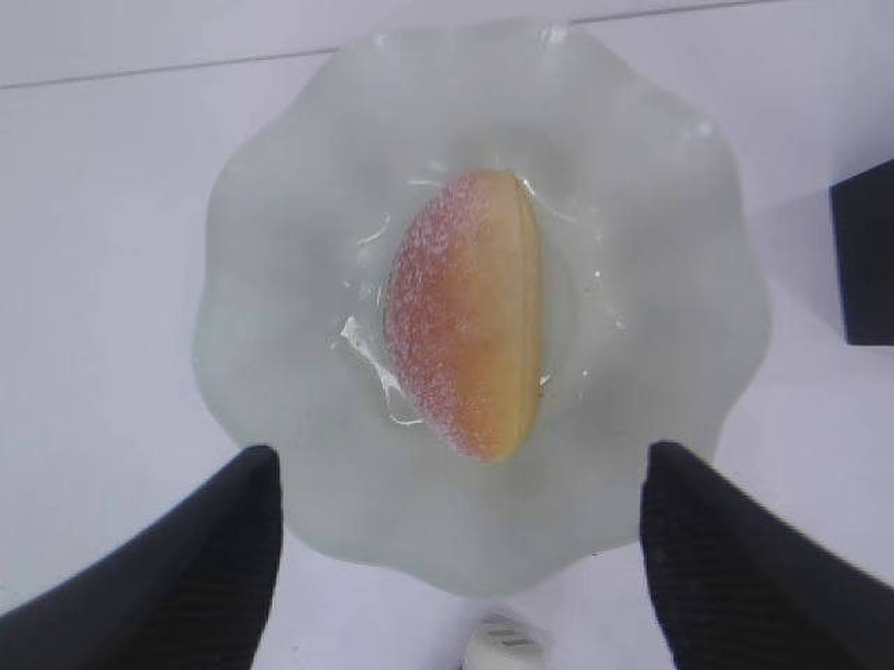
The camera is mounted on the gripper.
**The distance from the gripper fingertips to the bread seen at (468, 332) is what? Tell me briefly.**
Estimated at 13.6 cm.

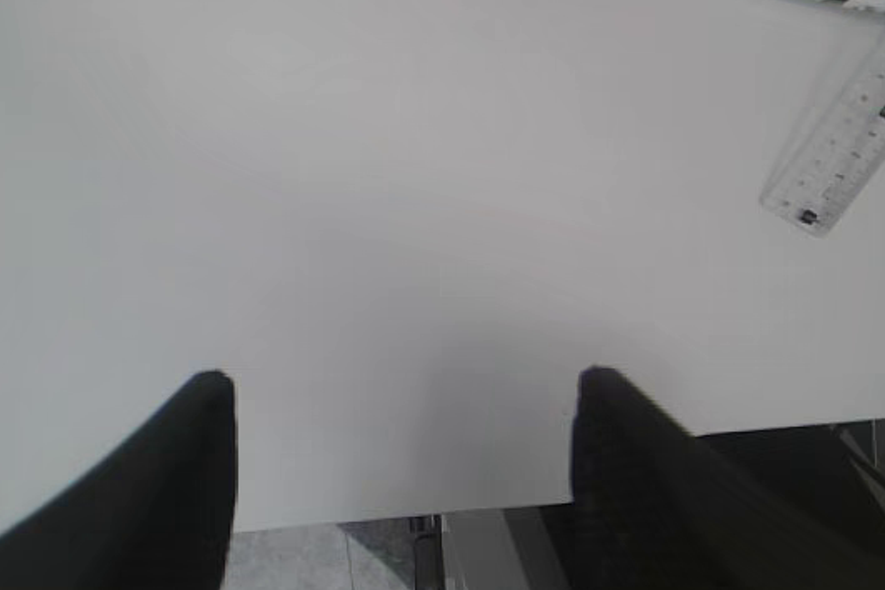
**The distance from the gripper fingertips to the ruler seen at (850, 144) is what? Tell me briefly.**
Estimated at 28.7 cm.

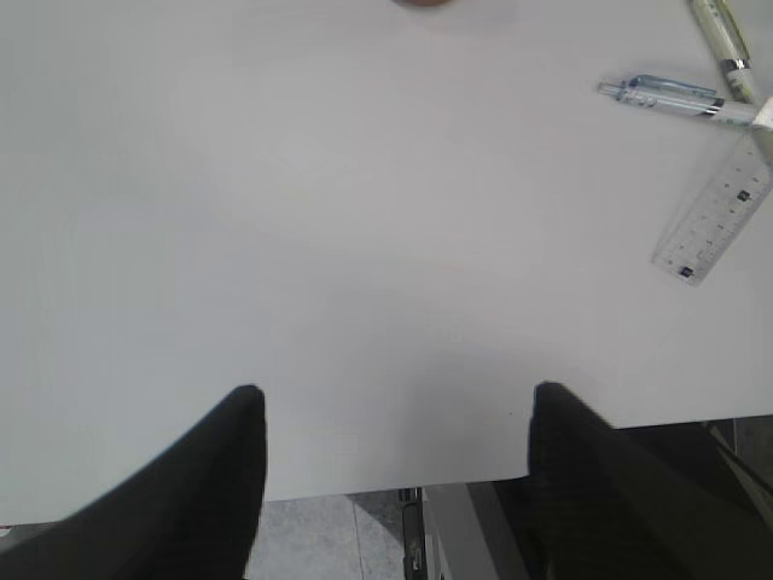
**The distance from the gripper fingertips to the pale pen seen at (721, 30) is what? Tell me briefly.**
Estimated at 31.6 cm.

